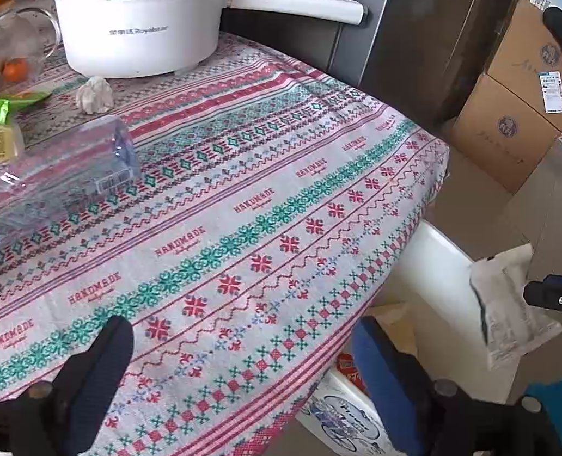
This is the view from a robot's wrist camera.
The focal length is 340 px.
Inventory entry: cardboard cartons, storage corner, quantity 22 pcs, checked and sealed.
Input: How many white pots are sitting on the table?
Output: One
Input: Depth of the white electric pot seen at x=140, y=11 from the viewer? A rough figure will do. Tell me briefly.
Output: The camera sees the white electric pot seen at x=140, y=11 at a depth of 27 cm.
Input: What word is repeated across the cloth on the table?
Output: The word "HANDMADE" is repeated across the cloth.
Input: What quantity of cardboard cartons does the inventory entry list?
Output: 22 pcs
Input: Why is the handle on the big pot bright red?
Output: The pot's handle is actually white, not red.
